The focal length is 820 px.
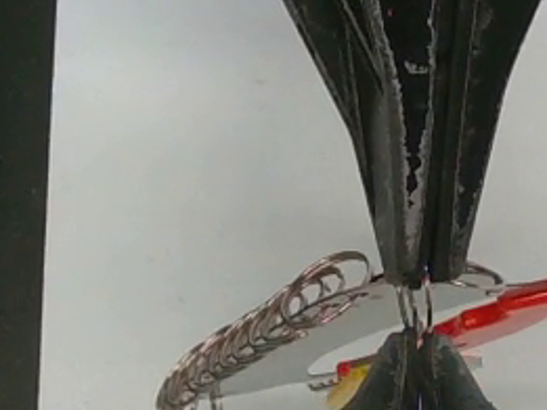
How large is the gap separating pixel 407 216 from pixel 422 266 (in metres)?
0.012

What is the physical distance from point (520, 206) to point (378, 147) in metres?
0.311

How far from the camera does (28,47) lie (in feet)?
1.375

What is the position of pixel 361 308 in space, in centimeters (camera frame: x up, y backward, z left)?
(-2.1, -16.4, -1.8)

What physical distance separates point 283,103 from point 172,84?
5.4 cm

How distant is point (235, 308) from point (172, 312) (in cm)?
2.8

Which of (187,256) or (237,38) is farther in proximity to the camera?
(237,38)

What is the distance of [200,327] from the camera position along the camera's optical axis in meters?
0.378

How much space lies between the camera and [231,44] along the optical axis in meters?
0.432

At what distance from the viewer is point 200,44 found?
16.90 inches

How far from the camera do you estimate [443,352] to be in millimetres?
126

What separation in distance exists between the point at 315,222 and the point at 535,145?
0.137 metres

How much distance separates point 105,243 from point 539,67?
0.849ft

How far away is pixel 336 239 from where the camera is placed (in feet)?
1.325

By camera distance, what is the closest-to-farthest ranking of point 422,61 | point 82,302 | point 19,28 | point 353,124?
point 422,61
point 353,124
point 82,302
point 19,28

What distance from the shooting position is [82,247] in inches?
15.10

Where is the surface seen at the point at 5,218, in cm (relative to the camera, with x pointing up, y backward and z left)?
(-0.7, -38.8, 11.6)

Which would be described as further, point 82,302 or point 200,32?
point 200,32

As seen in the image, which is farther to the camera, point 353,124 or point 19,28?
point 19,28

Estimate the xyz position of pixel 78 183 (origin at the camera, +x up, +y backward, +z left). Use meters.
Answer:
(0.009, -0.394, 0.086)

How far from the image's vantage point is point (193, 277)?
386 mm

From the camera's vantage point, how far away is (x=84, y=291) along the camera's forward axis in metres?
0.377

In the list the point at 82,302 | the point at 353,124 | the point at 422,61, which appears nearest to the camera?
the point at 422,61
